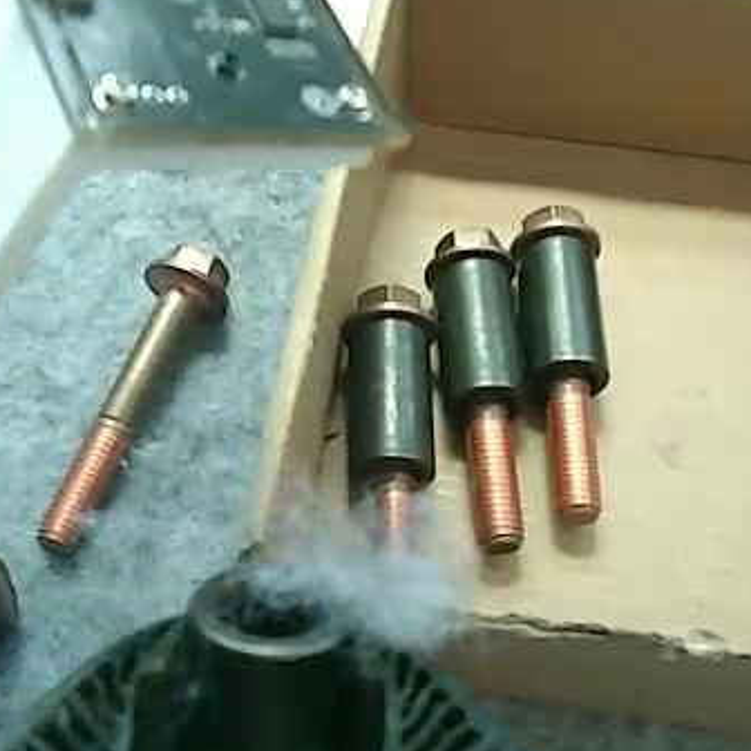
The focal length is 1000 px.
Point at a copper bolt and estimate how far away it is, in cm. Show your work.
Location: (188, 278)
Edge pixels: (79, 543), (203, 248)
Size in the image = sqrt((203 - 79)^2 + (543 - 248)^2) = 320 px
Real size ≈ 7.1 cm
Distance from the camera = focal length * real size / size in the image = 1000 * 7.1 / 320 = 22.2 cm
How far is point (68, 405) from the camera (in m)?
0.23
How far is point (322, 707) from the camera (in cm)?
11.4
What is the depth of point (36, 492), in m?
0.21
